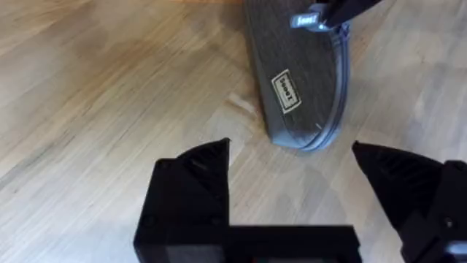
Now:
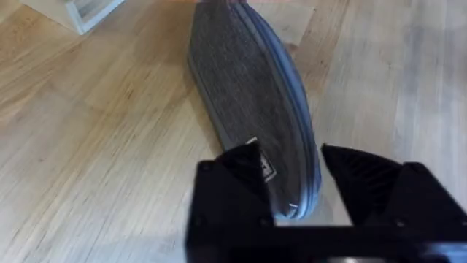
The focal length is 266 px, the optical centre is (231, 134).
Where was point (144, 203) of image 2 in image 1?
[180, 105]
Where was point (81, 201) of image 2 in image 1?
[126, 87]
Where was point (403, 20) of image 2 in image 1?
[445, 25]
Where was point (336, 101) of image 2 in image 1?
[366, 75]
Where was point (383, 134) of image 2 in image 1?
[401, 114]
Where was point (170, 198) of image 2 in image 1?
[203, 108]
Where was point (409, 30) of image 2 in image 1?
[449, 35]
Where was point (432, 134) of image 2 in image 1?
[445, 127]
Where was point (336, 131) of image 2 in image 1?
[360, 99]
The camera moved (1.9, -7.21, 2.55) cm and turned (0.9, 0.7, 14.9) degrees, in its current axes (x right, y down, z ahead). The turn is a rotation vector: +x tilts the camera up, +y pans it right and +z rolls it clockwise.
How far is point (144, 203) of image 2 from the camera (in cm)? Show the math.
Same point in image 1: (180, 105)
Lens distortion: small
With the camera's turn undone = (180, 105) rotated by (-0.9, -0.7, -14.9) degrees = (172, 124)
Disparity in y = 124 − 203 = -79 px
Pixels from centre = 124 − 134 = -10 px
Depth = (focal length × move down − pixels from centre × move ahead) / disparity = (266 × (-7.21) − (-10) × 2.55) / (-79) = (-1917.86 − (-25.5)) / (-79) = -1892.36 / (-79) = 24.0 cm
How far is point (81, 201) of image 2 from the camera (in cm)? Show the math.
Same point in image 1: (126, 87)
Lens distortion: small
With the camera's turn undone = (126, 87) rotated by (-0.9, -0.7, -14.9) degrees = (114, 120)
Disparity in y = 120 − 201 = -81 px
Pixels from centre = 120 − 134 = -14 px
Depth = (focal length × move down − pixels from centre × move ahead) / disparity = (266 × (-7.21) − (-14) × 2.55) / (-81) = (-1917.86 − (-35.7)) / (-81) = -1882.16 / (-81) = 23.2 cm
